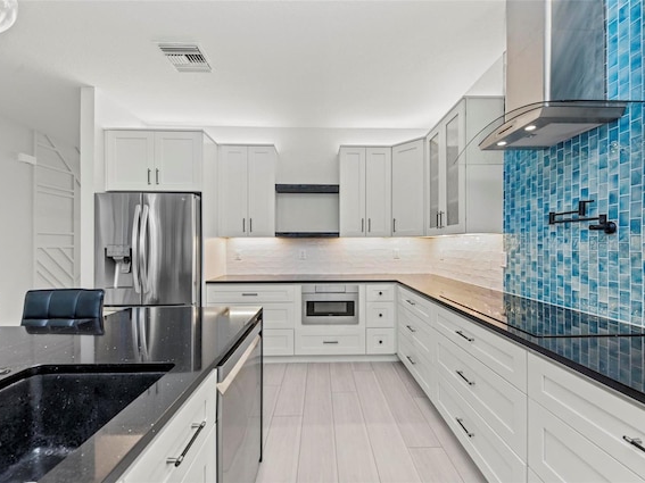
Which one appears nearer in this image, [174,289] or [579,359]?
[579,359]

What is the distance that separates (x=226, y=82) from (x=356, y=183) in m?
1.72

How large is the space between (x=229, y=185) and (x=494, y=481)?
3448 millimetres

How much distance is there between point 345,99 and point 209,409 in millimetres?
3135

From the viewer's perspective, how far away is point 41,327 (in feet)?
5.13

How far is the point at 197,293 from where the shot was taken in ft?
10.9

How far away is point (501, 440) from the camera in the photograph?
154 cm

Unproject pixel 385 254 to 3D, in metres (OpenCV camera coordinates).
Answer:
(0.80, 0.16, 4.31)

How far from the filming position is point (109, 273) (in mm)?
3210

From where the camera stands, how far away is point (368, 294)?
3673 millimetres

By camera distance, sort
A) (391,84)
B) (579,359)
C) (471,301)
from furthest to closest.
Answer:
(391,84), (471,301), (579,359)

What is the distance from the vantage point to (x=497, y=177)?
8.67 feet

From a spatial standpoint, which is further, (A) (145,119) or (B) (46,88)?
(A) (145,119)

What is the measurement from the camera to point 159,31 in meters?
2.38

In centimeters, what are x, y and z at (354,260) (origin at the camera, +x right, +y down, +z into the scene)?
(41, 25, 431)

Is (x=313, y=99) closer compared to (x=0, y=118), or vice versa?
(x=313, y=99)

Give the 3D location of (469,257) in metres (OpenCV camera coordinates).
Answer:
(1.44, 0.16, 3.29)

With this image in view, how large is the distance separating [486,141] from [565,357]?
1.33m

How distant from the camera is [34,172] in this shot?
181 inches

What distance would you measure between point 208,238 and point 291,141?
1632 millimetres

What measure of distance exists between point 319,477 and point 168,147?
3.12m

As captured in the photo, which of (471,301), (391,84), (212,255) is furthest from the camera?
(212,255)

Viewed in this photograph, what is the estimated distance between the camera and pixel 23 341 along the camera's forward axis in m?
1.32
